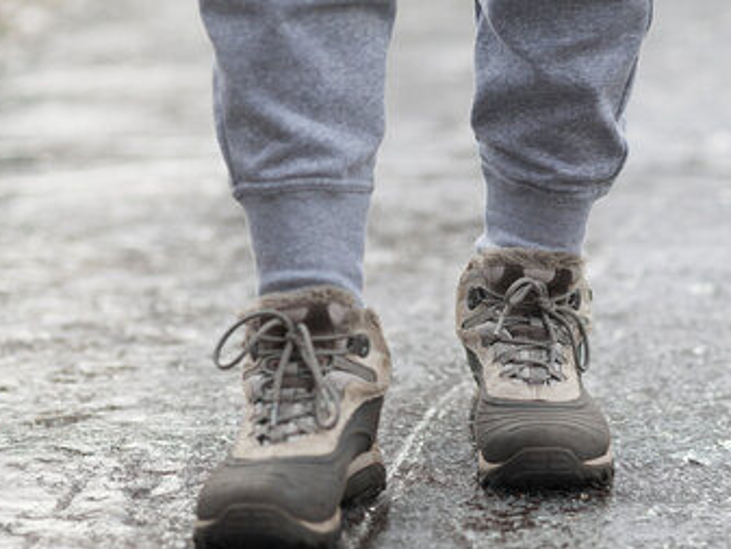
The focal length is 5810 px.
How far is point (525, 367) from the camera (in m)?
4.508
